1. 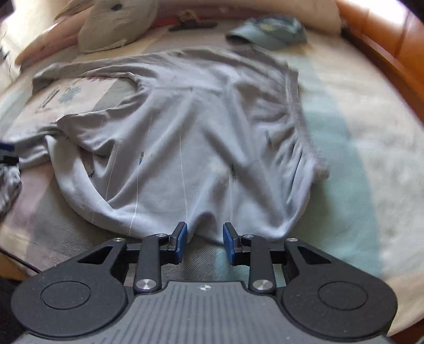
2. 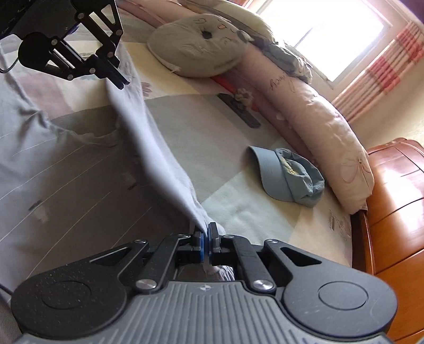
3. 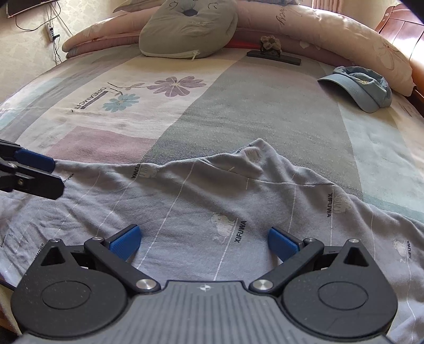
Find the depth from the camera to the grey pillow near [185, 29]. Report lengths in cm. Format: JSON {"result_cm": 43.7}
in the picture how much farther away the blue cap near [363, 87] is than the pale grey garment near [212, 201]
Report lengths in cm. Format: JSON {"result_cm": 13.9}
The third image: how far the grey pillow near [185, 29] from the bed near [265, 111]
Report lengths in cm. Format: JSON {"result_cm": 40.3}
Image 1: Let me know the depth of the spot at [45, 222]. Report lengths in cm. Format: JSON {"result_cm": 18.3}
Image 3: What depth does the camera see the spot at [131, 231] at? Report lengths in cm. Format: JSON {"result_cm": 12.4}
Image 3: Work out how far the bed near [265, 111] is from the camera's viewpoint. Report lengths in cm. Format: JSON {"result_cm": 26.3}
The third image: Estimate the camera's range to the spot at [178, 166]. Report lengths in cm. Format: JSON {"result_cm": 17.2}
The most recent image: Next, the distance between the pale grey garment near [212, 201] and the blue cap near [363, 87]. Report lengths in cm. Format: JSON {"result_cm": 44.2}
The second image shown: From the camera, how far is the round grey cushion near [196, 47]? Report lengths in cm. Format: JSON {"result_cm": 52.2}
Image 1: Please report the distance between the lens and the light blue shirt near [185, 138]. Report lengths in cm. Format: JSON {"result_cm": 22.9}
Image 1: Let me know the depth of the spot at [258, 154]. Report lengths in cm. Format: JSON {"result_cm": 20.0}
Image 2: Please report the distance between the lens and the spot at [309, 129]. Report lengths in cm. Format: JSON {"result_cm": 61.2}
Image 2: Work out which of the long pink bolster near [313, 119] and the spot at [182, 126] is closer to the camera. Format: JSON {"result": "spot at [182, 126]"}
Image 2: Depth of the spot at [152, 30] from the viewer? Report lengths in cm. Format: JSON {"result_cm": 73.9}
